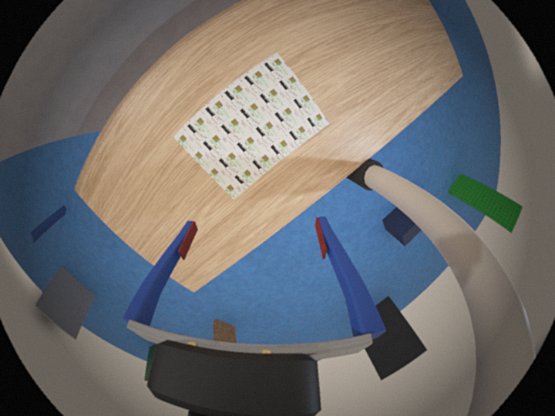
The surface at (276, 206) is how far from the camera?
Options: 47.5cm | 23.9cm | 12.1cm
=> 47.5cm
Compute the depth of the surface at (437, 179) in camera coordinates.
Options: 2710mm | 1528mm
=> 1528mm
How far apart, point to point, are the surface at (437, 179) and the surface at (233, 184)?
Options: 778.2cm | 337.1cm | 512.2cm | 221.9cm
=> 221.9cm
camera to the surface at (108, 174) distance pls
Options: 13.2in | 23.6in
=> 13.2in
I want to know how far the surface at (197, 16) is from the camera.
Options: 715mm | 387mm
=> 387mm
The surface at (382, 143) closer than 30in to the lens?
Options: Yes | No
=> Yes
